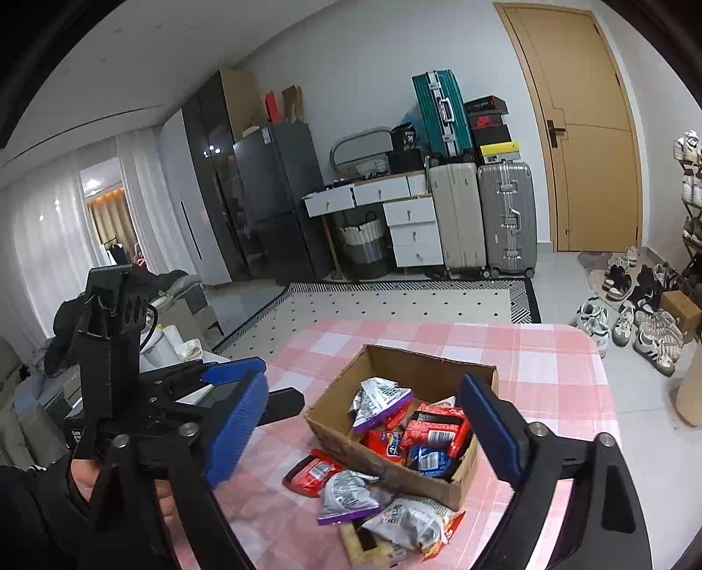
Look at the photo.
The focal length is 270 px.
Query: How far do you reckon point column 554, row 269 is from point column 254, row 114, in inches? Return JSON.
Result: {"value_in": 122.6}
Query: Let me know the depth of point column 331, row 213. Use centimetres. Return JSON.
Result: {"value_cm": 217.5}
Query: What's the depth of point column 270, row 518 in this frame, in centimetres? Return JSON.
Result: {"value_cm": 26.0}
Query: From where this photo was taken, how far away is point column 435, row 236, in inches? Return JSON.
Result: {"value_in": 69.1}
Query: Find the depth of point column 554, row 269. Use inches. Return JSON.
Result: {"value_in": 62.6}
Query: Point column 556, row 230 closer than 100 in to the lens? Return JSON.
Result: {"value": true}
